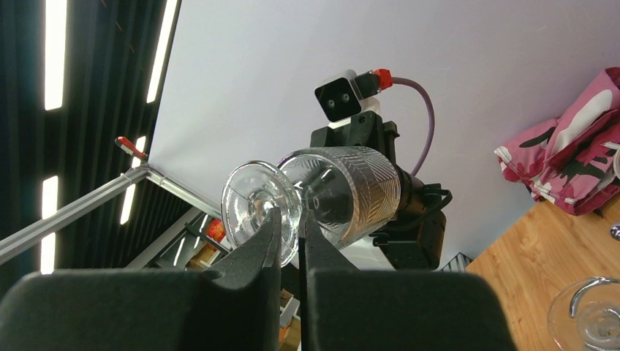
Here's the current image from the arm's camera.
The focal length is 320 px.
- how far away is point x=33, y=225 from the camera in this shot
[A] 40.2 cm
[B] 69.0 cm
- [B]
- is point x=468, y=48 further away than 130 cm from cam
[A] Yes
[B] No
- [B]
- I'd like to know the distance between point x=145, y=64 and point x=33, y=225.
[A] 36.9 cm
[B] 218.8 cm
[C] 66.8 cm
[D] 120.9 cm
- [B]
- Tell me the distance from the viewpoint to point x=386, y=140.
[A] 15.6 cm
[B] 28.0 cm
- [B]
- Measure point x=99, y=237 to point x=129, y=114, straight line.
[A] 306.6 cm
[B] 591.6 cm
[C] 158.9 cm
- [C]
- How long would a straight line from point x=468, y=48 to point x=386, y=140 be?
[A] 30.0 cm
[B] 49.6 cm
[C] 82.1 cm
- [B]
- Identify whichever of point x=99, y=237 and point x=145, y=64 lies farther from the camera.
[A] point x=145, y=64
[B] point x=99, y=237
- [B]
